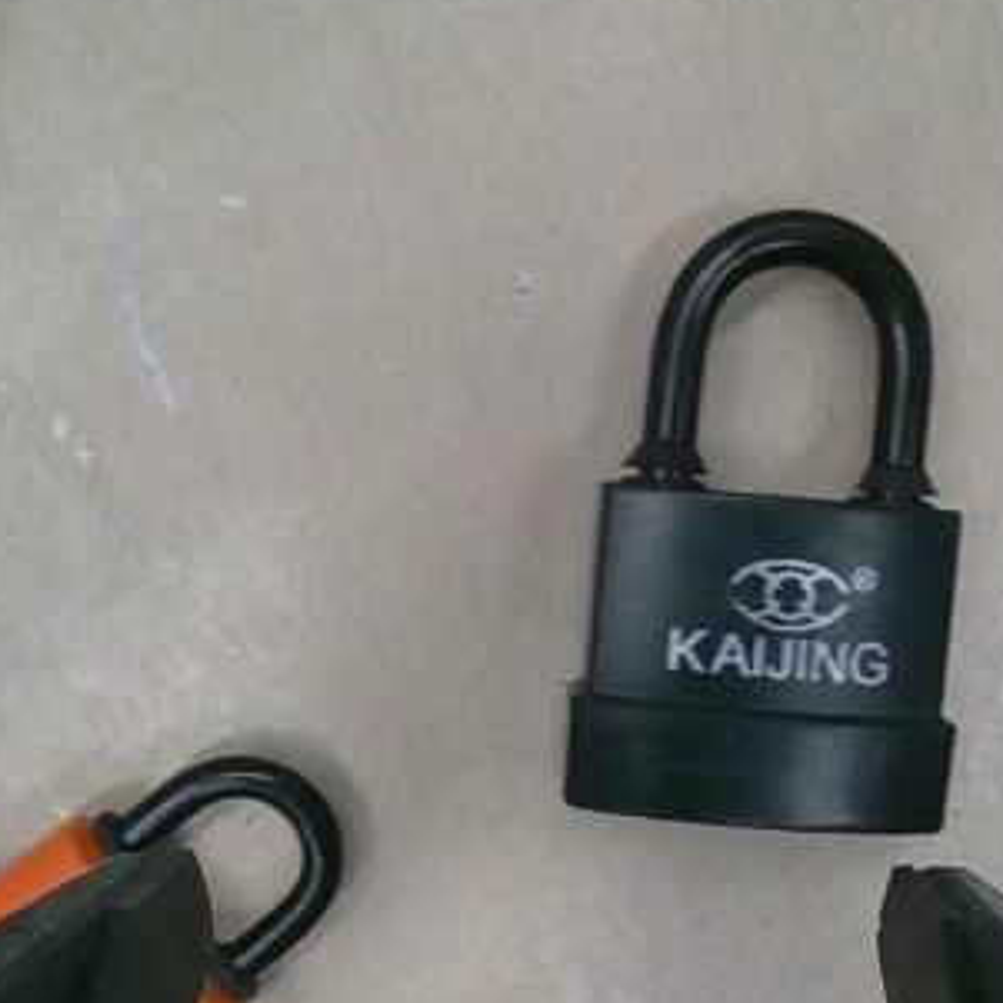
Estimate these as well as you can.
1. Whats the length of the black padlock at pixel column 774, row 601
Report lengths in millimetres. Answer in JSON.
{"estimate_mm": 87}
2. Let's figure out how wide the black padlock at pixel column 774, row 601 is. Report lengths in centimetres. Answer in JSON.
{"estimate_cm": 5.0}
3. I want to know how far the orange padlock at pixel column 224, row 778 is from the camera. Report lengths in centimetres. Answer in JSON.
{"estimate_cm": 21.7}
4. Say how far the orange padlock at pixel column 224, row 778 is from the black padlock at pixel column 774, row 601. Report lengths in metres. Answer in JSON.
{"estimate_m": 0.087}
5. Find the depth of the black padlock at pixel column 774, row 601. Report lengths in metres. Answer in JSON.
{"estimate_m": 0.200}
